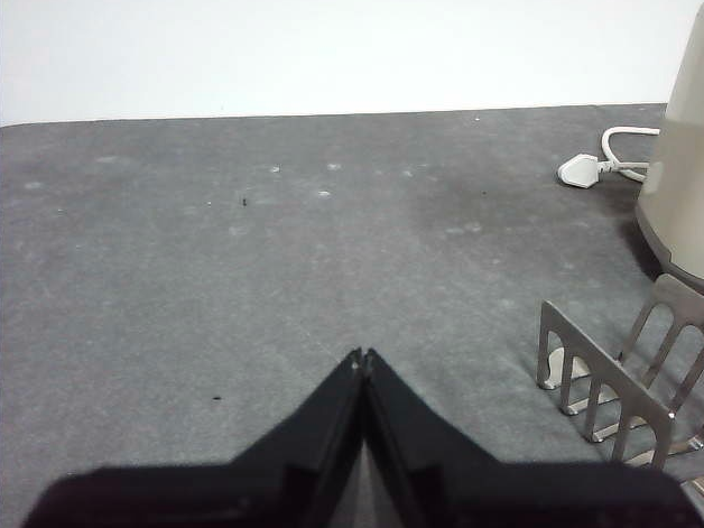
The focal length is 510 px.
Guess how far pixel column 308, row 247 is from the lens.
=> Around 40.9 cm.
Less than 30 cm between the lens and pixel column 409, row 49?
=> No.
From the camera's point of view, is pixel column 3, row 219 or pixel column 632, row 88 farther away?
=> Pixel column 632, row 88.
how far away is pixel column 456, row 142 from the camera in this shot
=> Around 62.0 cm.
